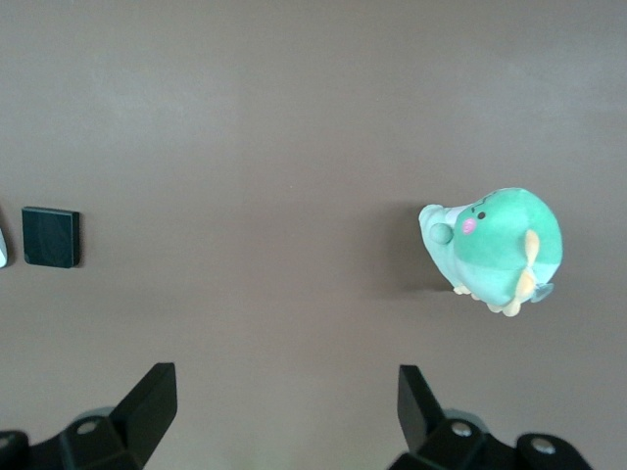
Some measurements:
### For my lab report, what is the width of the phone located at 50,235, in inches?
Best guess: 3.0 in.

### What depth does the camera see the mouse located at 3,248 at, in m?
Its depth is about 0.549 m.

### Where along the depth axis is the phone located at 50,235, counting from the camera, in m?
About 0.537 m.

